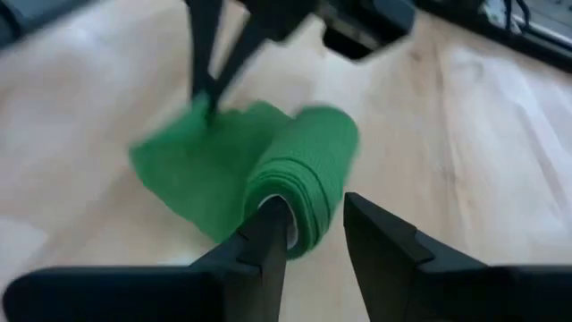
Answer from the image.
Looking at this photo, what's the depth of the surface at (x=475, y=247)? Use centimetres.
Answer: That's 18.5cm.
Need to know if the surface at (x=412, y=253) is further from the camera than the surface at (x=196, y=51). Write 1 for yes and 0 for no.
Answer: 0
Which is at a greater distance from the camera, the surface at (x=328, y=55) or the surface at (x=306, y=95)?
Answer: The surface at (x=328, y=55) sits farther back.
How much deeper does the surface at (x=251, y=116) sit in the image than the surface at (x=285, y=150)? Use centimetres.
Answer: Around 6.9cm deeper.
